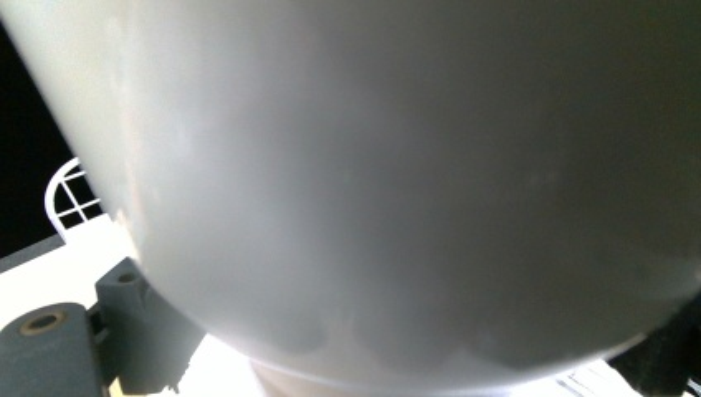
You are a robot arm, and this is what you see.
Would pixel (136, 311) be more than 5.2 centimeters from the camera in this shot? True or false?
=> true
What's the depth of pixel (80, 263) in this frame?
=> 52.0 centimeters
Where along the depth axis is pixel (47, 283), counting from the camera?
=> 49.0 centimeters
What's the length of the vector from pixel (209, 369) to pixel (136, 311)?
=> 35.5 centimeters
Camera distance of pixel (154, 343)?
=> 7.3 centimeters
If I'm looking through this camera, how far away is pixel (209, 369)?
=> 37.2 centimeters
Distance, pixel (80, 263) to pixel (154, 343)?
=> 57.4 centimeters
